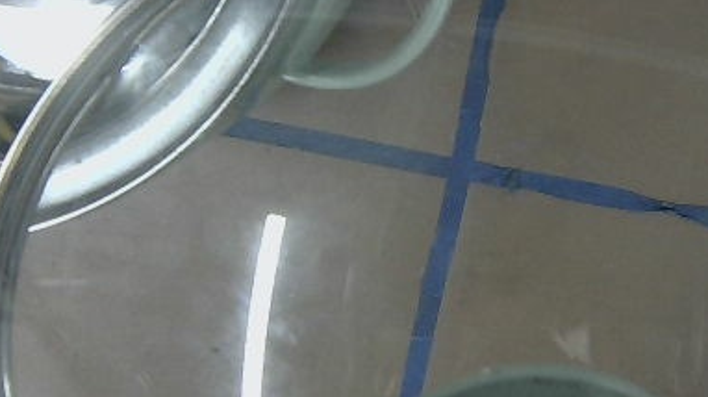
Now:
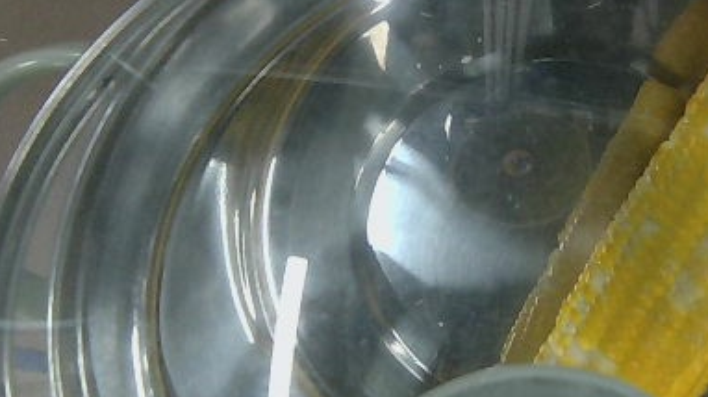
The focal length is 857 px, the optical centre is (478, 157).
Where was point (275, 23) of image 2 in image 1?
out of view
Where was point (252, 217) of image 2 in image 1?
out of view
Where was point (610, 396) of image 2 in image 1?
moved
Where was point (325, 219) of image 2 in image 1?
out of view
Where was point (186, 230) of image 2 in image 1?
out of view
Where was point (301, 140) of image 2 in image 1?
out of view
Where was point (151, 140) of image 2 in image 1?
out of view
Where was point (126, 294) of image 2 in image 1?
out of view
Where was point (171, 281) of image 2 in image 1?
out of view
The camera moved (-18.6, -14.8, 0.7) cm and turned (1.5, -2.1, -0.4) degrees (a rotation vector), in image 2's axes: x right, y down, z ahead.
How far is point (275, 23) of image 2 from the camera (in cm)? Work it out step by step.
Match in image 1: out of view, so can't triangulate
Estimated depth ~ 19.9 cm
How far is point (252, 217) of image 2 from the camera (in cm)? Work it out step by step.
Match in image 1: out of view, so can't triangulate
Estimated depth ~ 27.3 cm
